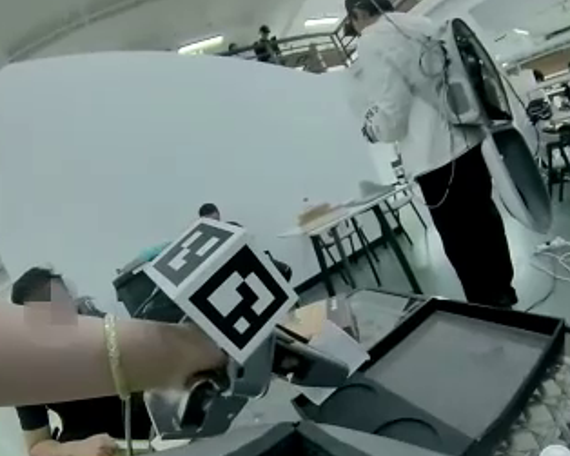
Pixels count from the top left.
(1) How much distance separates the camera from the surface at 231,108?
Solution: 110.3 inches
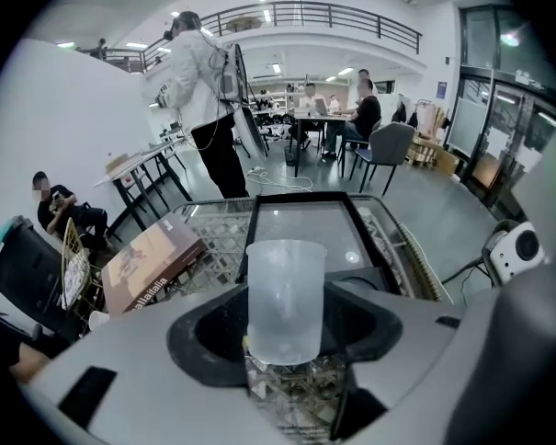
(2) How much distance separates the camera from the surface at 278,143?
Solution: 114.2 inches
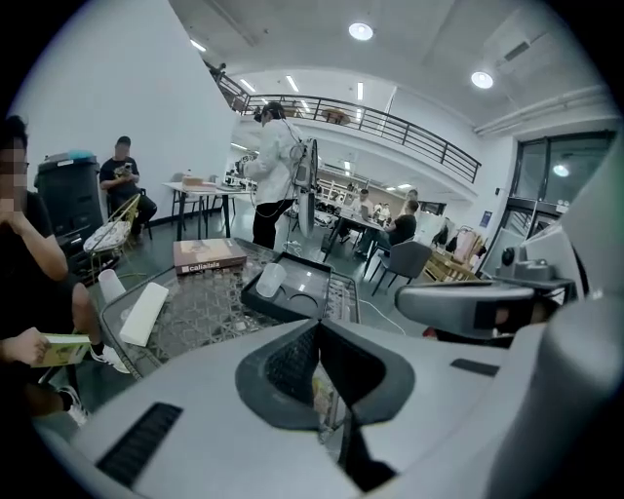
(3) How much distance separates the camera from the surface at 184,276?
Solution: 14.4 inches
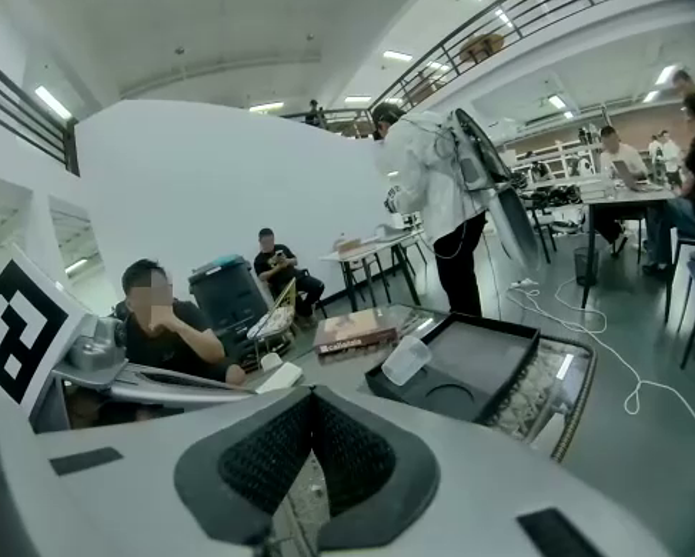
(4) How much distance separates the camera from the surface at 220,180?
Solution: 83.1 inches
